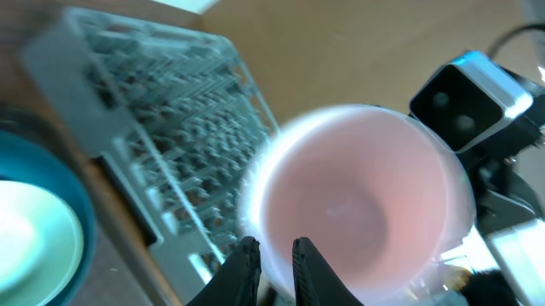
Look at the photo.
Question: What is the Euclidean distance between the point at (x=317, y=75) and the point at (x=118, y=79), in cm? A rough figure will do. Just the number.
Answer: 58

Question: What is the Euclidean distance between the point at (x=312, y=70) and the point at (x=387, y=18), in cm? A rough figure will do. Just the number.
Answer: 25

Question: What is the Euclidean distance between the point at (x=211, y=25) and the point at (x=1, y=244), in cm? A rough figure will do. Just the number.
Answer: 83

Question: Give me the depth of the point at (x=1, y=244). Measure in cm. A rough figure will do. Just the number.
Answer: 26

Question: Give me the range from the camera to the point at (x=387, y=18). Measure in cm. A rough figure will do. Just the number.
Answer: 77

